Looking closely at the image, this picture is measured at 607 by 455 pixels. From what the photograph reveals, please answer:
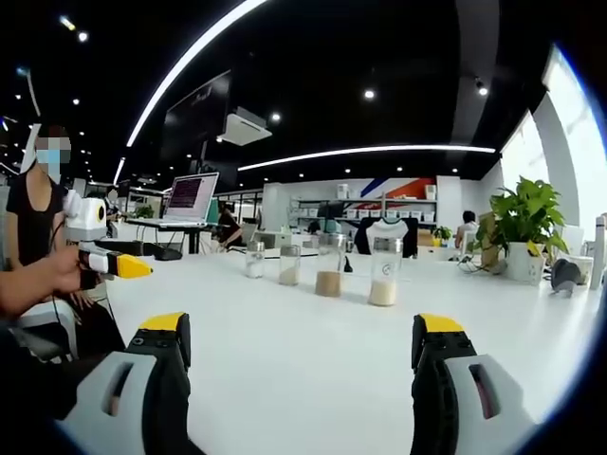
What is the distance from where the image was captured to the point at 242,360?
152 millimetres

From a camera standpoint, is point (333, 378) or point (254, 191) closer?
point (333, 378)

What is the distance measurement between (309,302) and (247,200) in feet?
18.406

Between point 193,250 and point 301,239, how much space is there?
3100 millimetres

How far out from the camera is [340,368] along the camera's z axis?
151 millimetres

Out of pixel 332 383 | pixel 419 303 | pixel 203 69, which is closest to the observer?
pixel 332 383

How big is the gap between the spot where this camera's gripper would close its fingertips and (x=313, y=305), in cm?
20.8

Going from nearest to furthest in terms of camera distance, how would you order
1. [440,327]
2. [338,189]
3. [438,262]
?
1. [440,327]
2. [438,262]
3. [338,189]

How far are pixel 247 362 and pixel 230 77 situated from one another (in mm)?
979

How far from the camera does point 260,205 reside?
18.630 ft

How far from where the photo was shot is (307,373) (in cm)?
14.3

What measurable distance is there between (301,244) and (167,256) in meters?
3.462

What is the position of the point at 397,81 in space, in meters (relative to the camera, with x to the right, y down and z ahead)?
(1.316, -1.990, 1.972)

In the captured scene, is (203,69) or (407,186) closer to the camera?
(203,69)

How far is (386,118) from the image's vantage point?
2.929 m

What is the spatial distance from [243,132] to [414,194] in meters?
4.294

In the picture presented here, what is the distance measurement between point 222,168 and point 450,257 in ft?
9.969

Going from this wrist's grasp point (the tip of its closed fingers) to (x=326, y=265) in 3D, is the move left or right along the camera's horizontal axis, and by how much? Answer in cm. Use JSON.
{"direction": "right", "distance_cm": 3.6}

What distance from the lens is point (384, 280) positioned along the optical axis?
31.4 centimetres

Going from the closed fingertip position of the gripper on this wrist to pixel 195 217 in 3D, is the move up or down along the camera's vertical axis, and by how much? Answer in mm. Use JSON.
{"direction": "up", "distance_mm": 98}

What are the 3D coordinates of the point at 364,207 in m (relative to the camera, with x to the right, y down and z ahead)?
(1.706, -0.542, 5.241)

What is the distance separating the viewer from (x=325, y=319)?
0.866 feet

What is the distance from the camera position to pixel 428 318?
87 mm

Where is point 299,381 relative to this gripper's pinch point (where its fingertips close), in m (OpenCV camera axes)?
(-0.013, 0.074, 0.003)

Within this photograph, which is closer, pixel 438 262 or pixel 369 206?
pixel 438 262

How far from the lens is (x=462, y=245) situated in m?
1.885

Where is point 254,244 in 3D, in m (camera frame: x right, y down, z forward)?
(-0.113, 0.041, 0.471)
